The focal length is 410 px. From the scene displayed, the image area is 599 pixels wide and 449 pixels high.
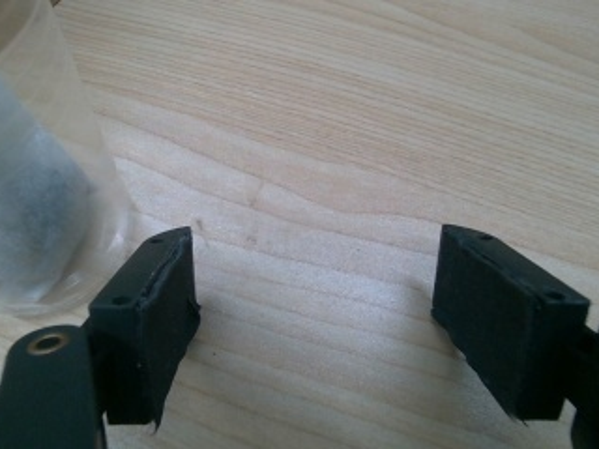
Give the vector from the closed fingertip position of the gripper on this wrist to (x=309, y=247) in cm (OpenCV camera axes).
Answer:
(-0.1, 0.0, 0.3)

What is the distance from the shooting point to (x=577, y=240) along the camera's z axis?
0.120 meters

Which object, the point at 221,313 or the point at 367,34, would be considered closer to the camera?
the point at 221,313

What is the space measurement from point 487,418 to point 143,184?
11.2cm

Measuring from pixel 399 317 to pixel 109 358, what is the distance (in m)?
0.072

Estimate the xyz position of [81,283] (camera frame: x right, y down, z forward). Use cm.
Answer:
(-5.8, 1.6, 10.4)

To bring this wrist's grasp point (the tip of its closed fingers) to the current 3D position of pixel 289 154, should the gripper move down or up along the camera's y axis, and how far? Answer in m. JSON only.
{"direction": "up", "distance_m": 0.029}

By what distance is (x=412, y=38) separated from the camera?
16.6cm

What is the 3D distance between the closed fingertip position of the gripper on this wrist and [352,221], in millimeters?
16

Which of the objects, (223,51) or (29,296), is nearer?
(29,296)

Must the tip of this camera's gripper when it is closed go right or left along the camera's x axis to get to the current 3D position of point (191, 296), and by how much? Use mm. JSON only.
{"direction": "left", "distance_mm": 29}

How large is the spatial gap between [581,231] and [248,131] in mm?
106

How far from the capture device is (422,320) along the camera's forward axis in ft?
0.348

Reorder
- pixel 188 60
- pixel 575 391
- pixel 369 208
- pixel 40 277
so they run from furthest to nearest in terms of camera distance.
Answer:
pixel 188 60
pixel 369 208
pixel 40 277
pixel 575 391

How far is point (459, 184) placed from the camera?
0.424 ft

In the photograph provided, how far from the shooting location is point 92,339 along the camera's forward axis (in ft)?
0.201

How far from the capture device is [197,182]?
0.126 m

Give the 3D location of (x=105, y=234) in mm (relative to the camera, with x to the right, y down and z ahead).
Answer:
(-51, 3, 104)

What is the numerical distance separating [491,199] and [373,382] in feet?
0.221

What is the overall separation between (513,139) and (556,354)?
3.70 inches

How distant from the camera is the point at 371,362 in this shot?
0.100 metres

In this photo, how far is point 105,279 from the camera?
0.108 m

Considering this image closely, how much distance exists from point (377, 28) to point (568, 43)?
7.6cm

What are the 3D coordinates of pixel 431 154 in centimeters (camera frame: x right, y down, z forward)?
(4.3, -2.3, 13.5)

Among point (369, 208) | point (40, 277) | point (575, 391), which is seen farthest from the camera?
point (369, 208)

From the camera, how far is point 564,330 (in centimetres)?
6.5
